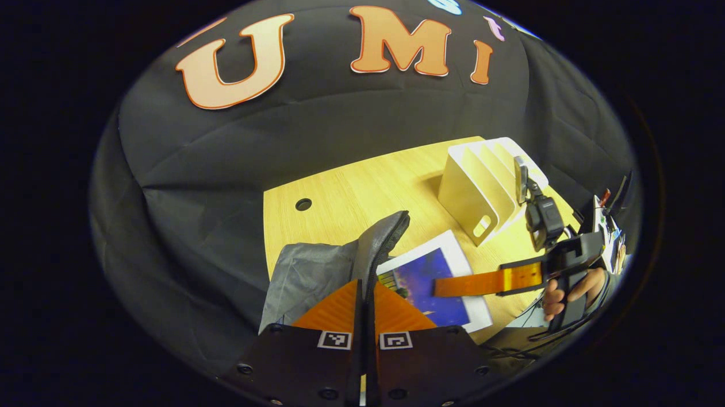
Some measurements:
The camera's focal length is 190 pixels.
Tell me how far into the scene the cream bookshelf at x=484, y=186 sits, measured from the camera.
44.1 cm

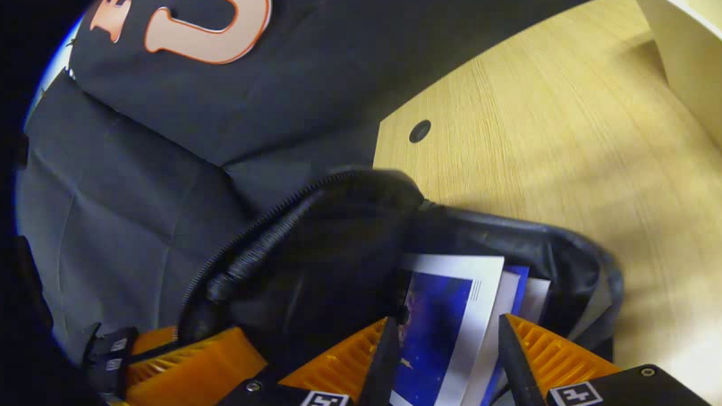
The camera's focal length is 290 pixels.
Tell me how far into the scene the spot at pixel x=658, y=172 sits, measured from the camera.
15.5 cm

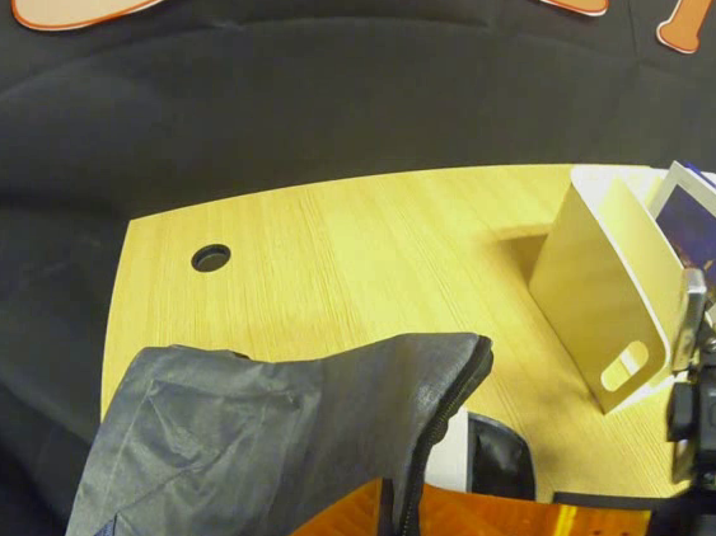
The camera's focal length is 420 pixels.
Tell me how far into the scene the pale bookshelf at x=611, y=299 sits, measured from the camera.
36.2 cm

